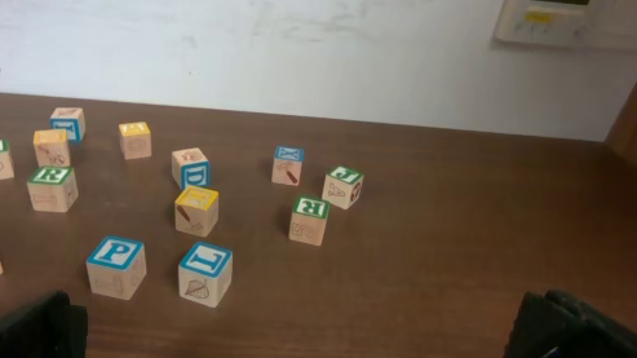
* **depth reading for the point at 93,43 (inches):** 21.6
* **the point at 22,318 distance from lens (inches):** 2.7
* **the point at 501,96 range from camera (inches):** 26.7
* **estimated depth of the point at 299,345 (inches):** 11.4
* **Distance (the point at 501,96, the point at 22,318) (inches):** 28.1
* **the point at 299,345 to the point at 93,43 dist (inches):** 19.6
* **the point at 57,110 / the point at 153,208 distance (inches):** 8.1
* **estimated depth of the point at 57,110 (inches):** 18.6
